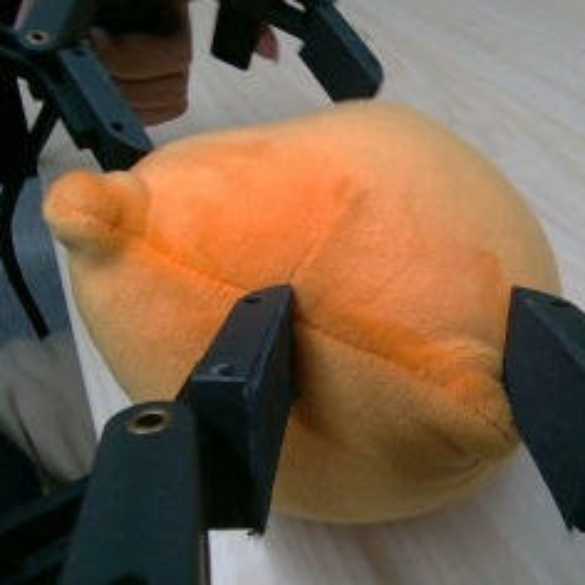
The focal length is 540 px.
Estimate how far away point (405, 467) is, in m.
0.101
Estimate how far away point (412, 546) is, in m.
0.165
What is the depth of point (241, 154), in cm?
11.5
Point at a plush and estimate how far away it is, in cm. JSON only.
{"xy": [340, 202], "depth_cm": 10.6}
